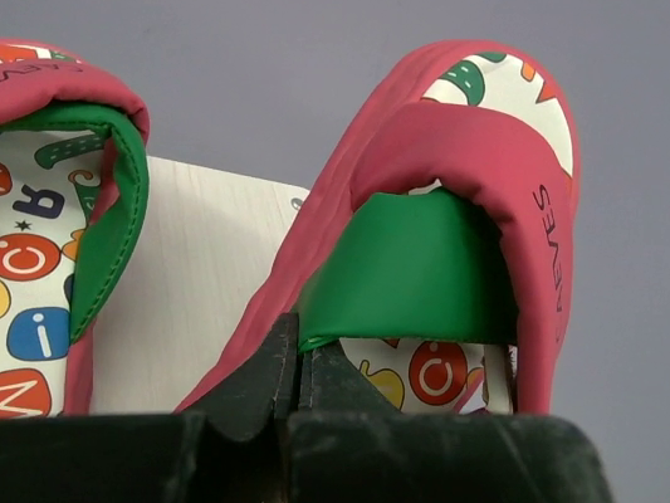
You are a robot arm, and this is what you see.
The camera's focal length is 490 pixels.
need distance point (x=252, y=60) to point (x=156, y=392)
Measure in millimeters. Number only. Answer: 265
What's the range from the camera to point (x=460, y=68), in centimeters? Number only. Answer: 14.5
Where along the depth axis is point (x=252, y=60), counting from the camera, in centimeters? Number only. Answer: 38.1
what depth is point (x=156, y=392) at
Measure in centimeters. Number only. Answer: 22.1
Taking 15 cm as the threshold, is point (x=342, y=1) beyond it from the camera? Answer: Yes.
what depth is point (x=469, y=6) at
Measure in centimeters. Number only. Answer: 33.0
